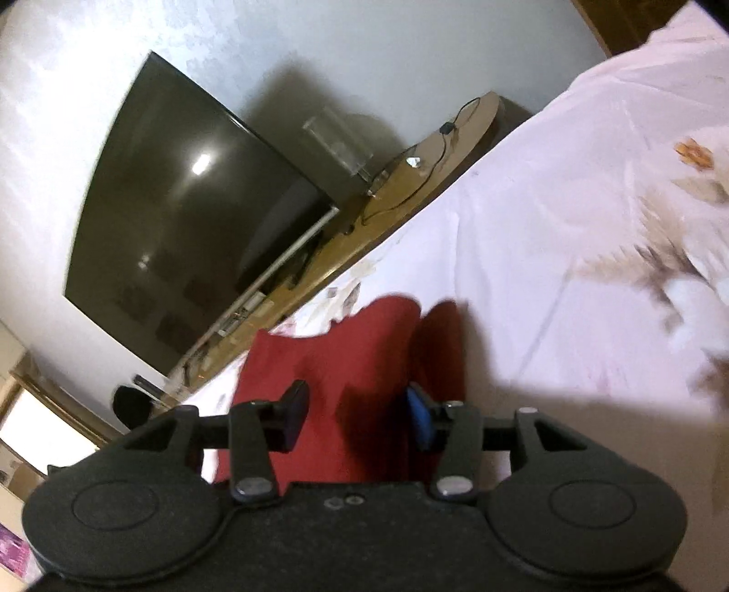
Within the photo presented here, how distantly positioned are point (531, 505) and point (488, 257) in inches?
8.50

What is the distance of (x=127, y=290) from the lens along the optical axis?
3.582 feet

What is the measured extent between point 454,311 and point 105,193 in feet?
3.652

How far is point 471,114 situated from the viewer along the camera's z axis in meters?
0.731

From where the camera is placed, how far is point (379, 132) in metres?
0.913

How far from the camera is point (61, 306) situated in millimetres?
1592

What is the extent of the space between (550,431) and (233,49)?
1.157 m

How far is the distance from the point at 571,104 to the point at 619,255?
0.232 metres

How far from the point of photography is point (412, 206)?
0.651 metres

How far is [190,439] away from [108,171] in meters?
1.098

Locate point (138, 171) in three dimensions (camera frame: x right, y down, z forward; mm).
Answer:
(-620, -404, 782)

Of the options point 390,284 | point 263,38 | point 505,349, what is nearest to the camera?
point 505,349

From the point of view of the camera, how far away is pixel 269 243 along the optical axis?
91.5cm

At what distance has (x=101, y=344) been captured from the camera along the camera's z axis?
176.5 cm

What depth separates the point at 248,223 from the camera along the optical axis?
0.877 m

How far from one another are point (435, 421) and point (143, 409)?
8.436 ft

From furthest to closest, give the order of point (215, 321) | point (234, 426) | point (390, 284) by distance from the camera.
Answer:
point (215, 321), point (390, 284), point (234, 426)

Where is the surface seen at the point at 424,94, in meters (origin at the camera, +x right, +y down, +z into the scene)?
(0.200, -0.621, 0.825)

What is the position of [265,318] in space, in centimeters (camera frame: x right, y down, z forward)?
(-25.3, 1.7, 95.8)

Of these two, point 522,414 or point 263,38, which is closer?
point 522,414

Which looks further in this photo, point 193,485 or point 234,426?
point 234,426

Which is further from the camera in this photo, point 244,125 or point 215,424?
point 244,125

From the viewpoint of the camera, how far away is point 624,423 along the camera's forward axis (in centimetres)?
10.4
